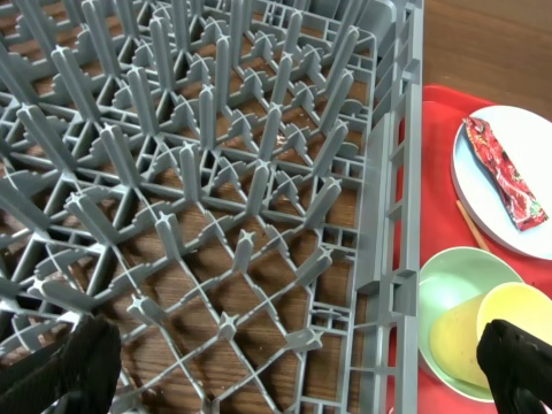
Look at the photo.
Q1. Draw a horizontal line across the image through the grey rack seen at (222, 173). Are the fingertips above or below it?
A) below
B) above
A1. A) below

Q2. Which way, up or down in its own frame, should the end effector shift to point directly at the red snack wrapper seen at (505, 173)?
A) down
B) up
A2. A) down

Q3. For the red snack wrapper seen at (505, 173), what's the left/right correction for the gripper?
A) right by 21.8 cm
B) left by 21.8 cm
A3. A) right by 21.8 cm

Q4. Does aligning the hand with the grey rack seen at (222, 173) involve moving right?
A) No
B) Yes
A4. A) No

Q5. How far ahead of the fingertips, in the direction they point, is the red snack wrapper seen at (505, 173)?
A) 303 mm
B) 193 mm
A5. A) 303 mm

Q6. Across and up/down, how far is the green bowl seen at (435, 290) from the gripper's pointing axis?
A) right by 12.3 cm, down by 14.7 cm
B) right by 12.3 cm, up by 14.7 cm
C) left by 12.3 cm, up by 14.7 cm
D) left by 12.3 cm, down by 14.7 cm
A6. A) right by 12.3 cm, down by 14.7 cm

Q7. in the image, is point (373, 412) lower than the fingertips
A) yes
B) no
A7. A) yes

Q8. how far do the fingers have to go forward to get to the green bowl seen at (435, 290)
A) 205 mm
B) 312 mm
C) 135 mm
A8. A) 205 mm

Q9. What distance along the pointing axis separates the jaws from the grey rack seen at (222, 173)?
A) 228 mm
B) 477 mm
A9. A) 228 mm

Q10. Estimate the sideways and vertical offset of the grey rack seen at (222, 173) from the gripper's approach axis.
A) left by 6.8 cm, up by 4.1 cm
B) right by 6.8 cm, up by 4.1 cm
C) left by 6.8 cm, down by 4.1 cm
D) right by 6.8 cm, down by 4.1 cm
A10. C) left by 6.8 cm, down by 4.1 cm

